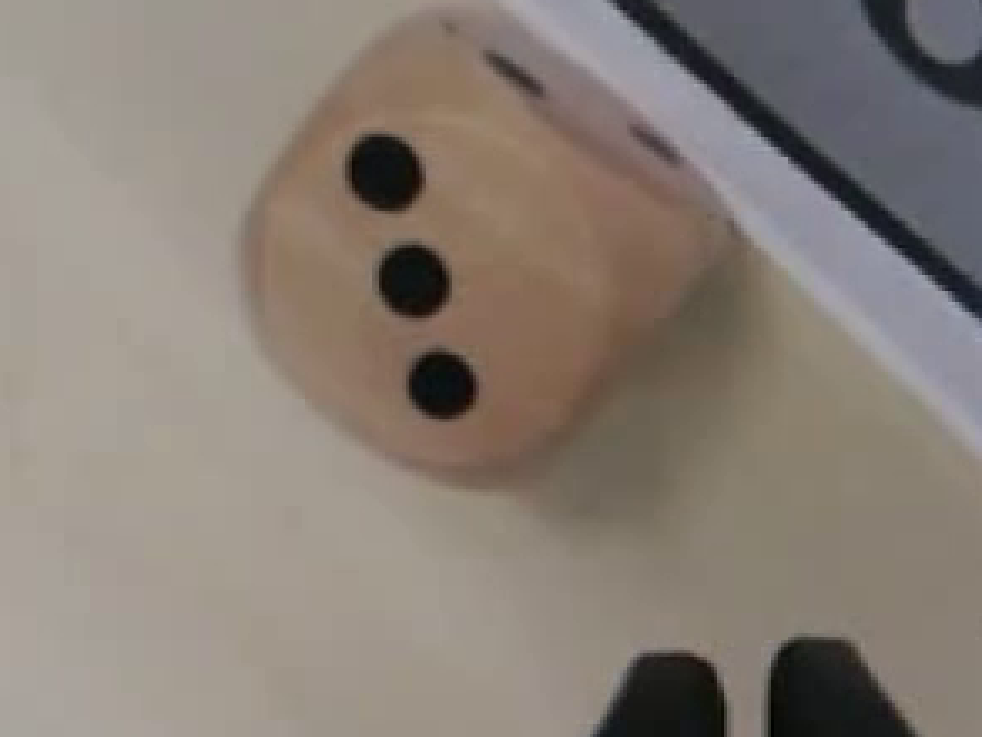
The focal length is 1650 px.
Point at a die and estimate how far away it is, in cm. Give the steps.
Pixel: (484, 249)
Opposite edges: (306, 119), (610, 371)
Span in the image = sqrt((610 - 306)^2 + (371 - 119)^2) = 395 px
Actual span ≈ 2.9 cm
Distance from the camera = focal length * actual span / span in the image = 1650 * 2.9 / 395 = 12.1 cm
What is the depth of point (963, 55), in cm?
14.1
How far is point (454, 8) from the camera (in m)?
0.144
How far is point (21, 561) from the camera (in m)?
0.162
